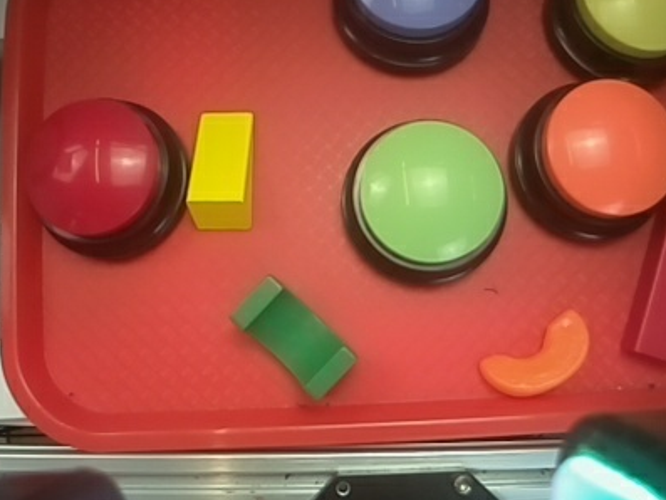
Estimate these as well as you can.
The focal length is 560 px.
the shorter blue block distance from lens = No shorter blue block in view.
depth of the surface at (487, 269) = 29.4 cm.
green block position in the image = (292, 336)
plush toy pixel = Not in frame.
measured depth of the whole tray at (176, 31) = 32.0 cm.
the surface at (128, 388) camera distance = 28.9 cm.
